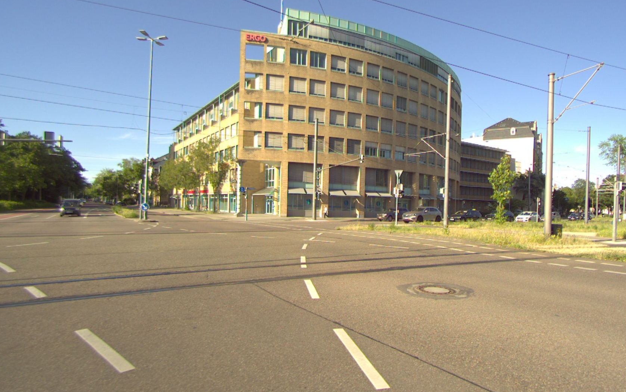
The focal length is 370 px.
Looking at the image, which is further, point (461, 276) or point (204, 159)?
point (204, 159)

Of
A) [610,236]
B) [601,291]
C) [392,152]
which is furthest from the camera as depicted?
[392,152]

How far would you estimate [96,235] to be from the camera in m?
14.3

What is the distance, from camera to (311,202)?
43.7m

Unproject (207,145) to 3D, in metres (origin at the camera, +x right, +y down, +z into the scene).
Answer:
(-15.55, -7.16, 55.34)

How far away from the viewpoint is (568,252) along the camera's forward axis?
12.2 meters

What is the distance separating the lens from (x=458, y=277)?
7.31 m

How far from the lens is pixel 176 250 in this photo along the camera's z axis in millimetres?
10165

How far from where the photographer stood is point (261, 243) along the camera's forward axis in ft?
40.7

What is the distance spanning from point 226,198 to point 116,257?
53.2 meters

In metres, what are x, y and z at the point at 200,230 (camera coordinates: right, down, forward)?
(-5.59, 1.63, 18.49)

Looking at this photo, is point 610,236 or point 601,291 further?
point 610,236

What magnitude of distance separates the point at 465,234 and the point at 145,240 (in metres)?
13.1

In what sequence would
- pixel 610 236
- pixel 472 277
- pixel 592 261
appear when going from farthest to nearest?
pixel 610 236, pixel 592 261, pixel 472 277

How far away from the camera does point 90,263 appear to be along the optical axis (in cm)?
799

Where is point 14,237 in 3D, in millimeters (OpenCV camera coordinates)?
(-10252, 1370, 13141)

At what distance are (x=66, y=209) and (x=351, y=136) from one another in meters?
33.6

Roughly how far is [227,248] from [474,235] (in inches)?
439

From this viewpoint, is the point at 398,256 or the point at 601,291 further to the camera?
the point at 398,256

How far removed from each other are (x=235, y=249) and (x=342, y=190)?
4475cm

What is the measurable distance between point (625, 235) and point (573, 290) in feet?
62.1

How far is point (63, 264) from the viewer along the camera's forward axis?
7.86 metres

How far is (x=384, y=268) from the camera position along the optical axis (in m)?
8.38
